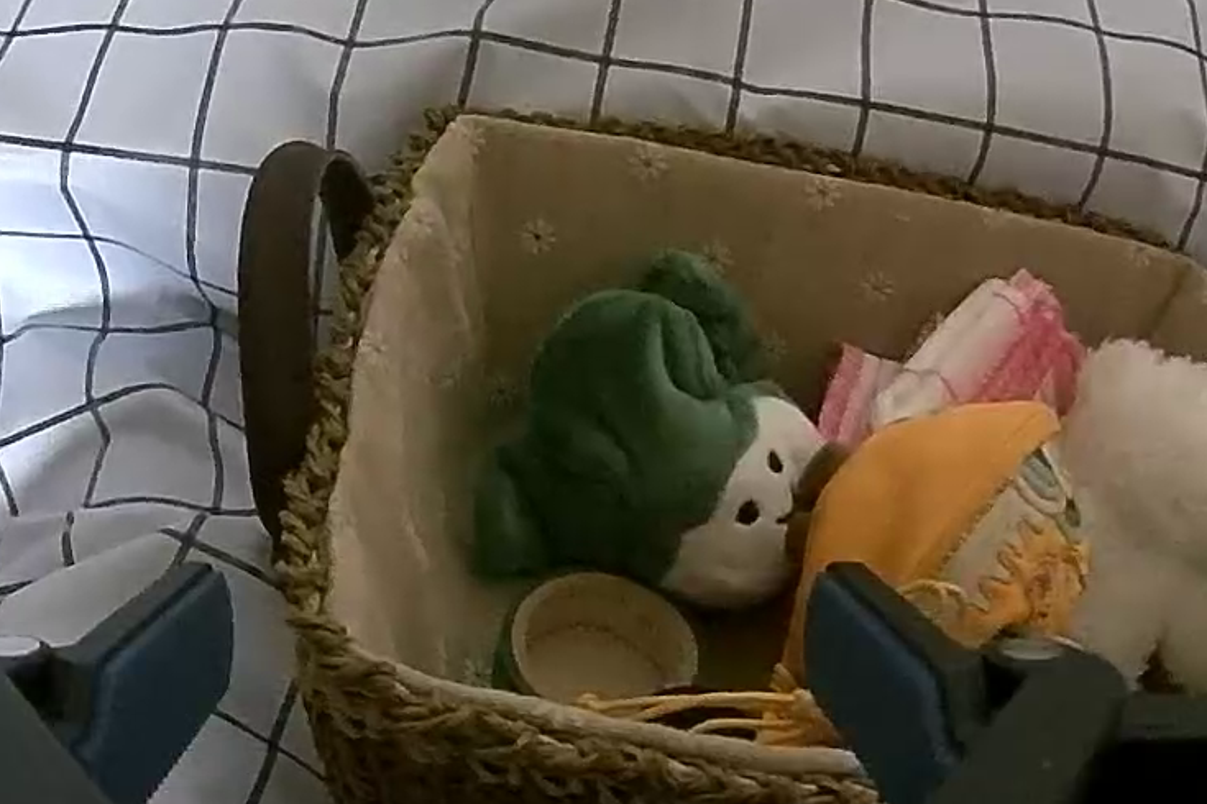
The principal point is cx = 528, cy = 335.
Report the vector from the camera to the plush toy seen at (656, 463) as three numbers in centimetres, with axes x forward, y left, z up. (27.4, -2.9, -3.7)
